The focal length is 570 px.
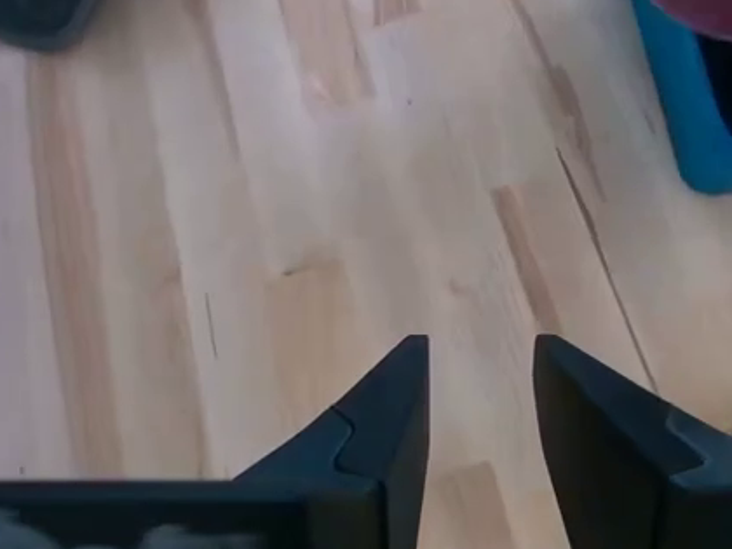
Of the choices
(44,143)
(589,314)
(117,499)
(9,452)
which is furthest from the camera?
(44,143)

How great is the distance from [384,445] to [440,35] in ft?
1.072

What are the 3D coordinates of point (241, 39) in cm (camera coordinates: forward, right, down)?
(36.8, -7.7, -14.8)

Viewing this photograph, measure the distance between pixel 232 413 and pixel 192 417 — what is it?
0.021 m

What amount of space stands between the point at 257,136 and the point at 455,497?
23.0 centimetres

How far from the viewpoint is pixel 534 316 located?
287mm

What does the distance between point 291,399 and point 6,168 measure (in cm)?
23.3

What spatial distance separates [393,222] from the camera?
12.41 inches

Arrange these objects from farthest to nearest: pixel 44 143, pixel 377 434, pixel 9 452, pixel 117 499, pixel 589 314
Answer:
pixel 44 143, pixel 9 452, pixel 589 314, pixel 377 434, pixel 117 499

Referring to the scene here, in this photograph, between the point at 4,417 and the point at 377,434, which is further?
the point at 4,417

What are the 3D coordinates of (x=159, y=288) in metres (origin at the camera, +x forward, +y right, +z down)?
(0.330, -0.112, 0.008)

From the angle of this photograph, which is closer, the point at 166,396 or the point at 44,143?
the point at 166,396

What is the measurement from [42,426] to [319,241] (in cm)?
17.4

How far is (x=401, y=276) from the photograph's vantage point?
306mm

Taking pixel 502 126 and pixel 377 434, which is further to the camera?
pixel 502 126

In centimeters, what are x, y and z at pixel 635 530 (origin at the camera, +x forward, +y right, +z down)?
(6.4, 3.2, 3.1)

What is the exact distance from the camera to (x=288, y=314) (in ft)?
1.023

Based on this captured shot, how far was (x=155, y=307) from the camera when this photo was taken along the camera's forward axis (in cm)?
32.7

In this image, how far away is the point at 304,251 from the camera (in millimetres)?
320

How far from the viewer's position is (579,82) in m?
0.318

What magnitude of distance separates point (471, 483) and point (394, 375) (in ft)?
0.687

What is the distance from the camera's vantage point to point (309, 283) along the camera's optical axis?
1.031 feet

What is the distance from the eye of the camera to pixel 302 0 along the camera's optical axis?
36.8 centimetres
